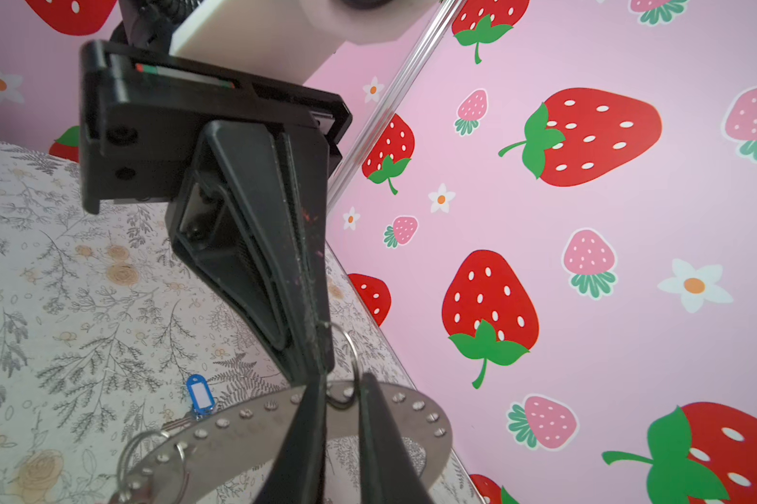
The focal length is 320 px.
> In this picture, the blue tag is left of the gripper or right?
I'm going with left.
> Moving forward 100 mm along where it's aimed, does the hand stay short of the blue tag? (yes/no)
Yes.
